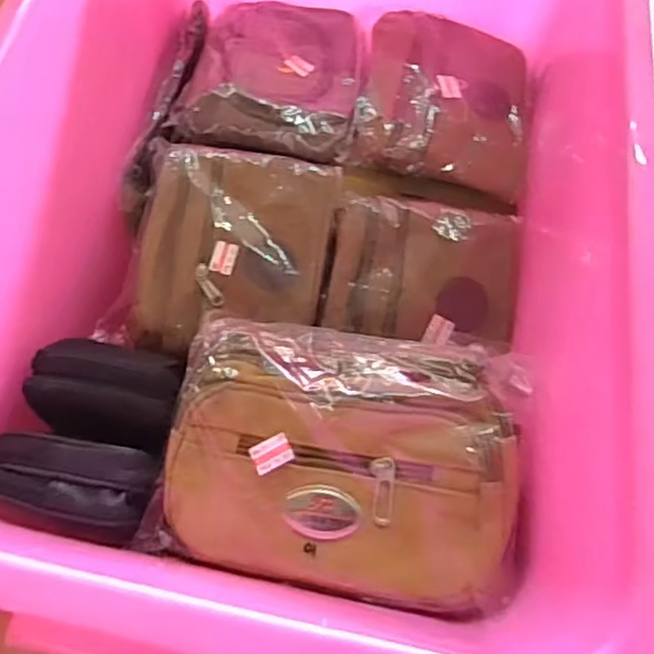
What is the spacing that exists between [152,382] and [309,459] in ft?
0.366

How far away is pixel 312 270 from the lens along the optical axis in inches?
19.88

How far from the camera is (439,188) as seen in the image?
54.0 centimetres

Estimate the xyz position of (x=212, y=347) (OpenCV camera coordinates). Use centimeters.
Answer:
(-7.6, 1.1, 43.8)

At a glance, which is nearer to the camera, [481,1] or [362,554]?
[362,554]

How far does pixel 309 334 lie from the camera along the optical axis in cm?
45.2

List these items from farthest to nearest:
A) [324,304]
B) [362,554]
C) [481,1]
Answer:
[481,1], [324,304], [362,554]

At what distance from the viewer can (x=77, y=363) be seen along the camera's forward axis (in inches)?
17.19

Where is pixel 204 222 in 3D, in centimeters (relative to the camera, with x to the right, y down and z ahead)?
(-9.6, -8.2, 49.9)

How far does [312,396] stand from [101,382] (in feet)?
0.440

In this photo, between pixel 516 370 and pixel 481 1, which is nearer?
pixel 516 370

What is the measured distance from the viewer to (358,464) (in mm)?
412

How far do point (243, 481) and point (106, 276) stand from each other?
220mm

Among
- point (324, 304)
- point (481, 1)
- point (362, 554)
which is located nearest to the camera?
point (362, 554)

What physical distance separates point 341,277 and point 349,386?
0.359 ft

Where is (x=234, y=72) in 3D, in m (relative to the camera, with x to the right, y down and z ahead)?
(-0.081, -0.220, 0.541)

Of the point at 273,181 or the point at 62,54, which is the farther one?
the point at 273,181

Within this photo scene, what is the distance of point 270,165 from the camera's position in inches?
20.13

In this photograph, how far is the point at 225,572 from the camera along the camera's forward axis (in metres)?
0.418

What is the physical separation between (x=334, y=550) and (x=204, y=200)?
264mm

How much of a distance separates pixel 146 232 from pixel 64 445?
0.173 m

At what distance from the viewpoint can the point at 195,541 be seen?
0.418m

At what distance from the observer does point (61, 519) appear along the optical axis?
410 mm
